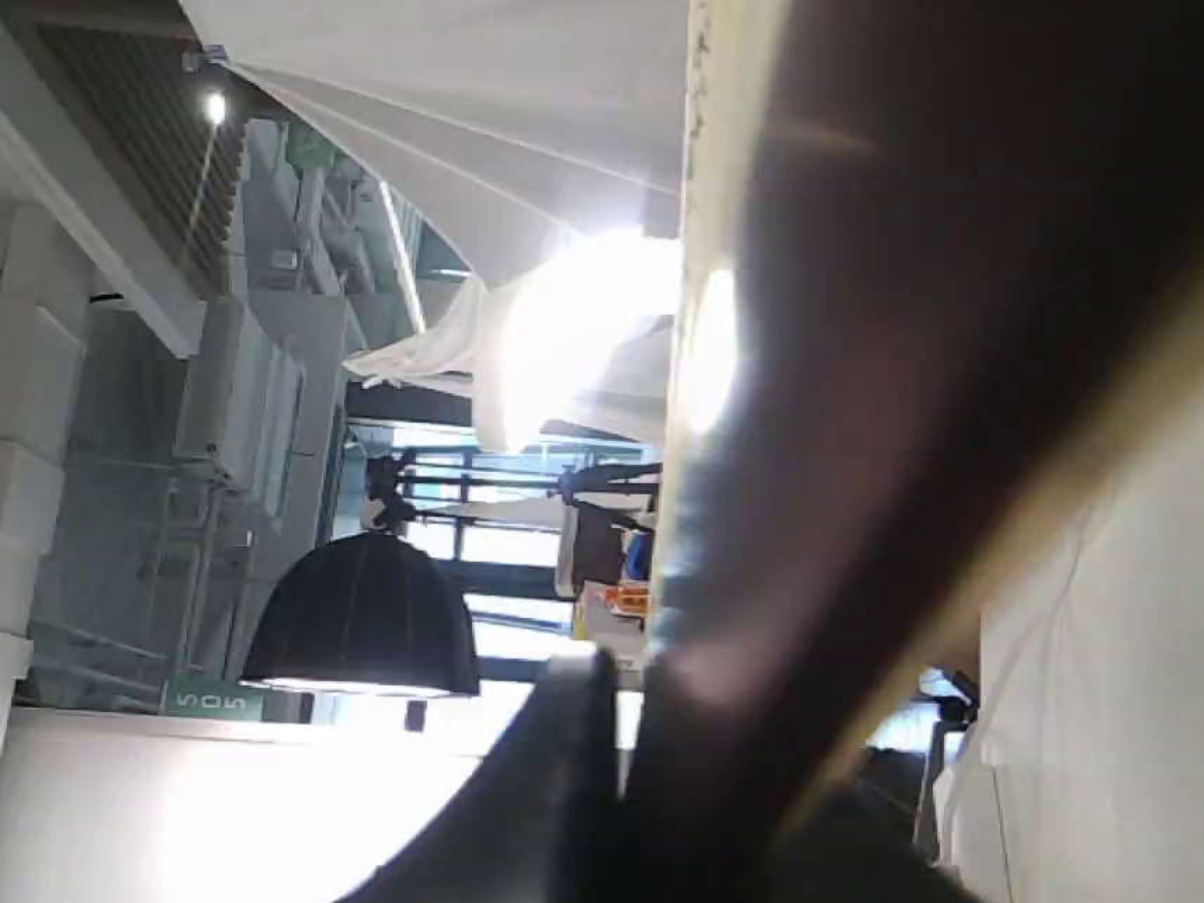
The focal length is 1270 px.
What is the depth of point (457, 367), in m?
2.96
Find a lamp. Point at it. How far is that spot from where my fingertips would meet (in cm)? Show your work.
Where the fingertips would meet: at (651, 744), depth: about 12.1 cm
Lamp: at (368, 620), depth: about 387.4 cm
Forward = object depth - fingertip depth = 387.4 - 12.1 = 375.3 cm
Right of the fingertips: about -85.8 cm
Down from the fingertips: about 53.7 cm
Straight-line distance = sqrt(forward^2 + right^2 + down^2) = sqrt(375.3^2 + (-85.8)^2 + 53.7^2) = 388.7 cm
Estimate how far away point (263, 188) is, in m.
6.00
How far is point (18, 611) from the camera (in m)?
4.26
